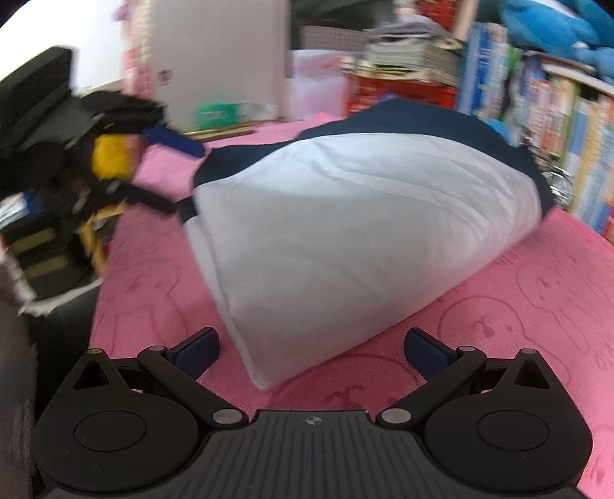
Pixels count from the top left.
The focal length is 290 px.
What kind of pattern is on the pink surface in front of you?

Outlined cartoon-like drawings

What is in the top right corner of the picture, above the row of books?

It looks like a bright blue plush toy.

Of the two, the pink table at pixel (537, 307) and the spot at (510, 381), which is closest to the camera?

The spot at (510, 381)

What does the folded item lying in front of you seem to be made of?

Soft fabric

